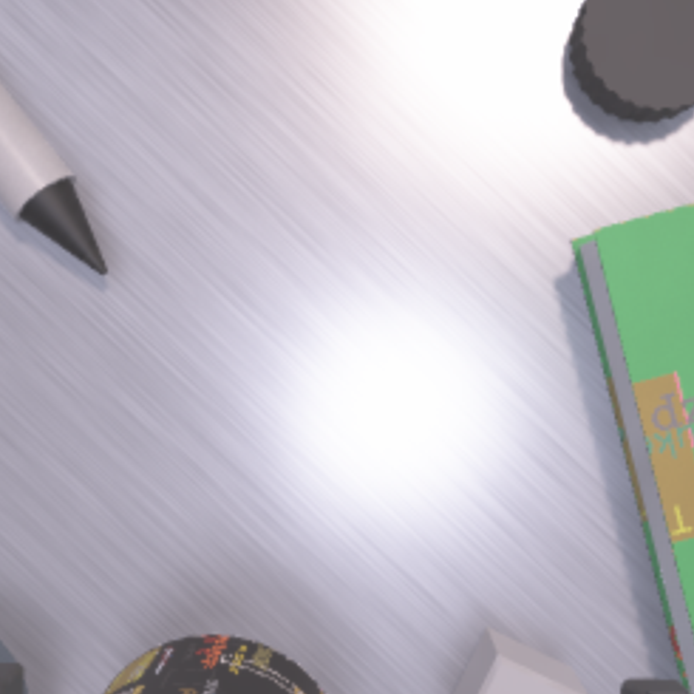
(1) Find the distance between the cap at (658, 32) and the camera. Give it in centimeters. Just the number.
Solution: 22.7
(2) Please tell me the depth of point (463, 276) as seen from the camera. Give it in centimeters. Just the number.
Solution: 24.4
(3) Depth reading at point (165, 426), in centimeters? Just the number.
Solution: 24.5
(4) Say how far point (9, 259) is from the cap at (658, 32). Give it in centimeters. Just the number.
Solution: 16.2
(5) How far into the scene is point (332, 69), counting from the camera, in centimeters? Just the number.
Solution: 24.3
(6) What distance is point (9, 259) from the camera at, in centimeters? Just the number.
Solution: 24.5
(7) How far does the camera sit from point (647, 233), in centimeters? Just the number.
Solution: 21.8
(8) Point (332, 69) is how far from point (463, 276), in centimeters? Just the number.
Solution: 5.9
